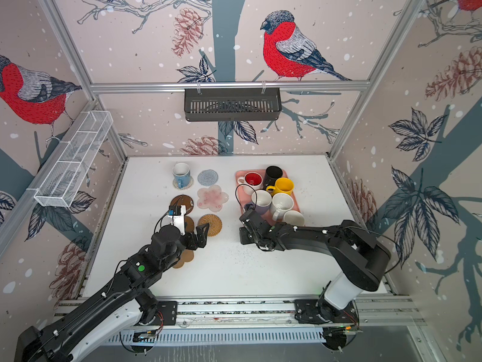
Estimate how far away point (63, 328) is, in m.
0.434
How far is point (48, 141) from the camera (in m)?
0.747
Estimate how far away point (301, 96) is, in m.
1.009
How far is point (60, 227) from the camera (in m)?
0.795
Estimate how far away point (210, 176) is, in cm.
112.7
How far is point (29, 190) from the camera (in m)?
0.640
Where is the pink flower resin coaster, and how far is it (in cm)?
(212, 198), 105.2 cm
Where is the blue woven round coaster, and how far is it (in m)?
(208, 177), 1.126 m
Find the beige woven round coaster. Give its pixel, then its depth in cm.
(192, 182), 111.8 cm
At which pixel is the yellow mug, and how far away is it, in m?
(282, 185), 1.019 m
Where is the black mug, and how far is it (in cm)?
(273, 172), 102.5 cm
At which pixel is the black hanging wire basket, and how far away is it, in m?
(201, 105), 1.085 m
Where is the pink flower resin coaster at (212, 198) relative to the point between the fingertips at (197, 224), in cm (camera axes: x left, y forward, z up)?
-4.5, 28.3, 6.2
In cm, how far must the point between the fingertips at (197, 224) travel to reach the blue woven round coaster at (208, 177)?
39.2
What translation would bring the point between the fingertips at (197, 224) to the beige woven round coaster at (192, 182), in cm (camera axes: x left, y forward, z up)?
5.9, 34.9, 13.7
